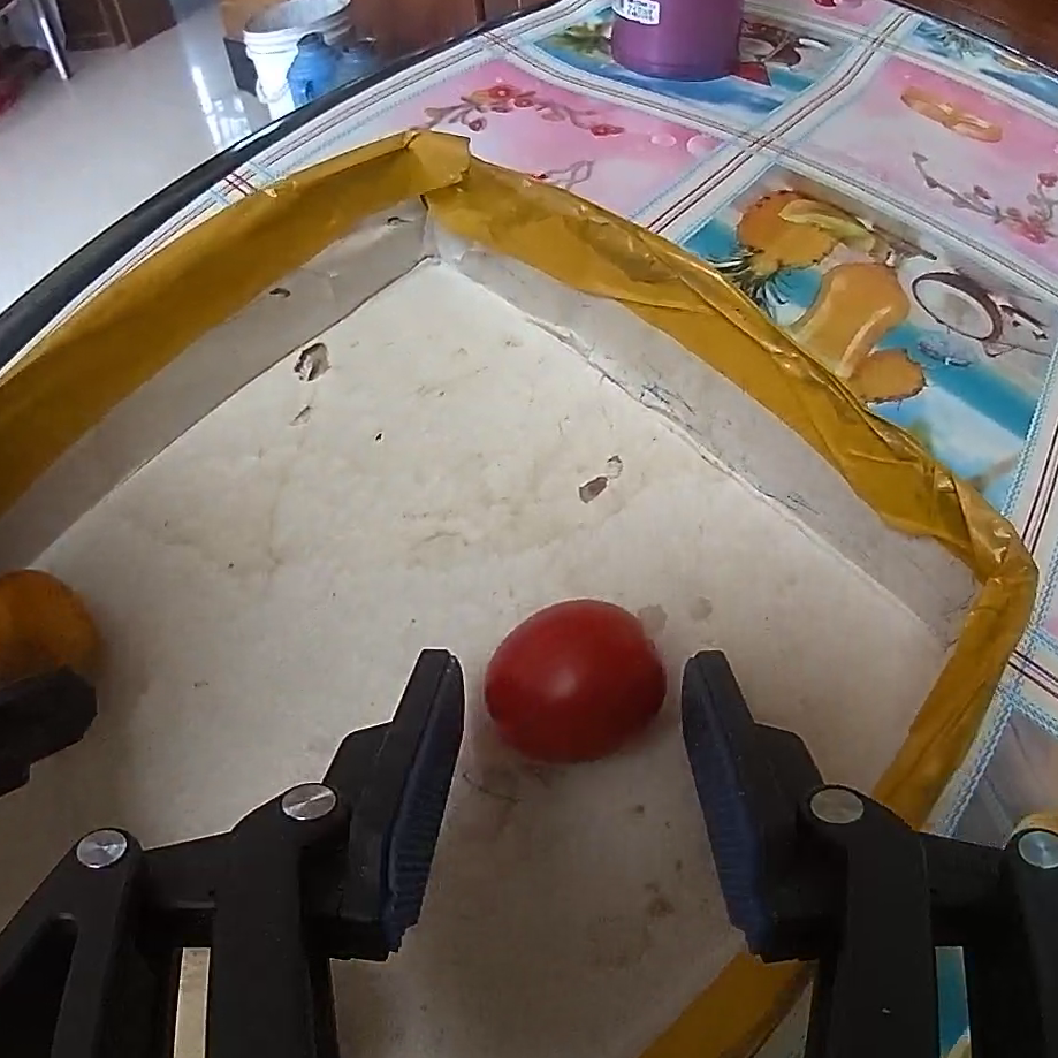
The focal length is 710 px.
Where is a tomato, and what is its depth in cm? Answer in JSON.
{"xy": [573, 677], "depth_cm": 11.5}
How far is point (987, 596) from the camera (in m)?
0.111
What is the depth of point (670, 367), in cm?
16.1
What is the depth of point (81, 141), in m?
1.942
